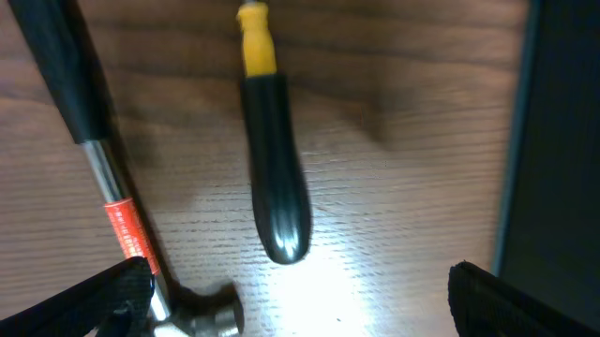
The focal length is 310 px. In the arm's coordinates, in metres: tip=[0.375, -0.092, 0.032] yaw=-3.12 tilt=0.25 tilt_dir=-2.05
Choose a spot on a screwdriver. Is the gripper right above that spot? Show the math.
Screwdriver: at (279, 193)
Going straight down, the gripper lands at: (291, 239)
Offset right in the picture ~ -0.005 m
Offset up in the picture ~ 0.019 m
Picture right, in the arm's axes = (cos(yaw), sin(yaw)) = (cos(-3.12), sin(-3.12)) = (-1.000, -0.022)
Picture up, in the arm's axes = (-sin(yaw), cos(yaw)) = (0.022, -1.000)
Move = offset right * picture right + offset up * picture up = -0.005 * (-1.000, -0.022) + 0.019 * (0.022, -1.000) = (0.005, -0.019) m
New position = tip + move = (0.375, -0.092) + (0.005, -0.019) = (0.380, -0.111) m
Distance to move = sqrt(0.005**2 + (-0.019)**2) = 0.01965 m
Lined up (within 0.02 m)? 0.01965 < 0.02, so yes
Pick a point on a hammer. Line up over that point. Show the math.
Hammer: at (51, 21)
Going straight down, the gripper lands at: (291, 239)
Offset right in the picture ~ -0.081 m
Offset up in the picture ~ 0.080 m
Picture right, in the arm's axes = (cos(yaw), sin(yaw)) = (cos(-3.12), sin(-3.12)) = (-1.000, -0.022)
Picture up, in the arm's axes = (-sin(yaw), cos(yaw)) = (0.022, -1.000)
Move = offset right * picture right + offset up * picture up = -0.081 * (-1.000, -0.022) + 0.080 * (0.022, -1.000) = (0.083, -0.078) m
New position = tip + move = (0.375, -0.092) + (0.083, -0.078) = (0.458, -0.170) m
Distance to move = sqrt(0.083**2 + (-0.078)**2) = 0.114 m
Lined up already (within 0.02 m)? 0.114 >= 0.02, so no
